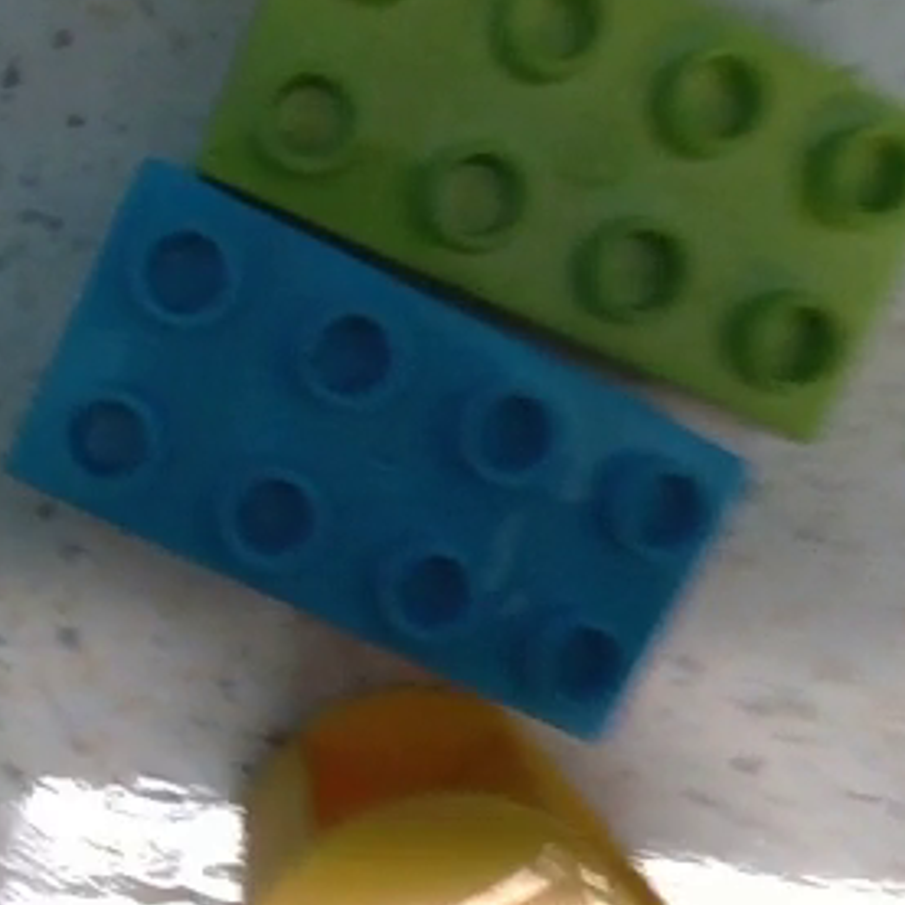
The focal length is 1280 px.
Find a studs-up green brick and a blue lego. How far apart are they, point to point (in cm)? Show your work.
Studs-up green brick: pixel (472, 93), depth ≈ 11.1 cm
Blue lego: pixel (305, 426), depth ≈ 11.6 cm
Offset in the image plane ≈ 3.2 cm
Depth offset = 11.6 − 11.1 = 0.5 cm
Straight-line distance = √(offset in the image plane² + depth offset²) = √(3.2² + 0.5²) = 3.2 cm
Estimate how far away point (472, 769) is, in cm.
13.0
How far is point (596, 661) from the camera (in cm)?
12.3
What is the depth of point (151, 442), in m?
0.11
